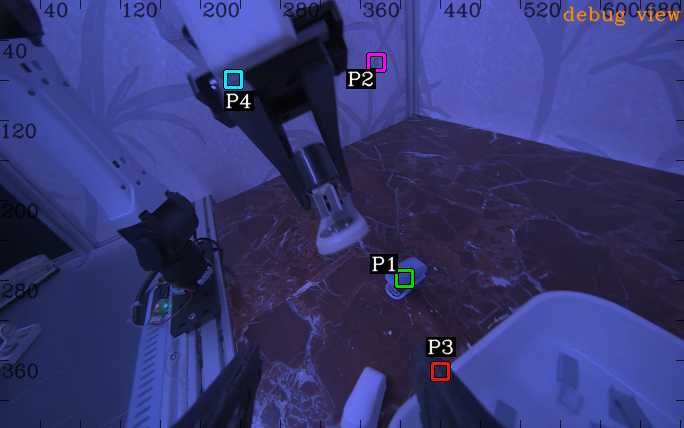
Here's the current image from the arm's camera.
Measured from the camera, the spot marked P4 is 0.144 meters away.
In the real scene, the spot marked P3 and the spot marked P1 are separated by 0.243 meters, point to point.
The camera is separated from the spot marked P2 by 0.749 meters.
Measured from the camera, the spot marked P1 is 0.308 meters away.
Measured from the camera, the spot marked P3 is 0.074 meters away.
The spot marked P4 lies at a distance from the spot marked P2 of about 0.734 meters.
